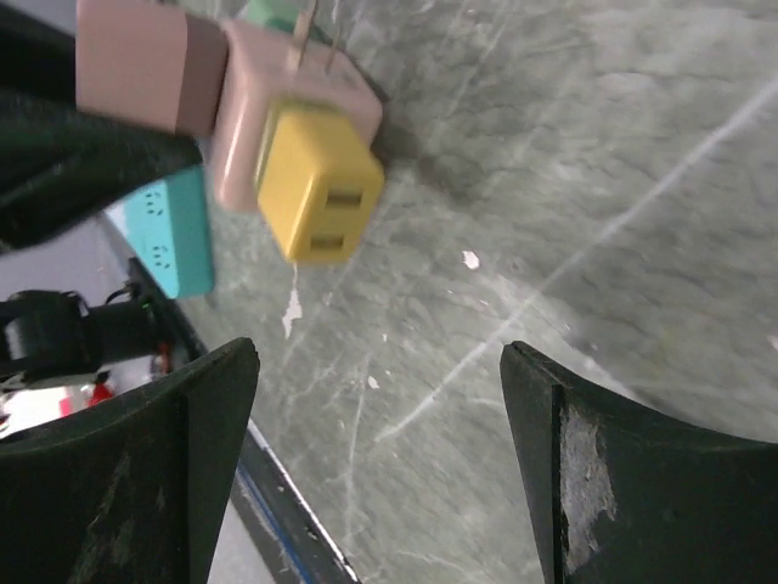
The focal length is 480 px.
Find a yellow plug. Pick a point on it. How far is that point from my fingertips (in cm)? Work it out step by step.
Where the fingertips would meet: at (388, 342), depth ≈ 14.9 cm
Yellow plug: at (320, 177), depth ≈ 13.7 cm
Forward = object depth − fingertip depth = 13.7 − 14.9 = -1.2 cm
Right of the fingertips ≈ -1.9 cm
Down from the fingertips ≈ -4.9 cm
Distance = √(forward² + right² + down²) = √((-1.2)² + (-1.9)² + (-4.9)²) = 5.4 cm
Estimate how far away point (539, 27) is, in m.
0.148
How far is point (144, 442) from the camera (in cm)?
8.2
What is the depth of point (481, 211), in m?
0.176
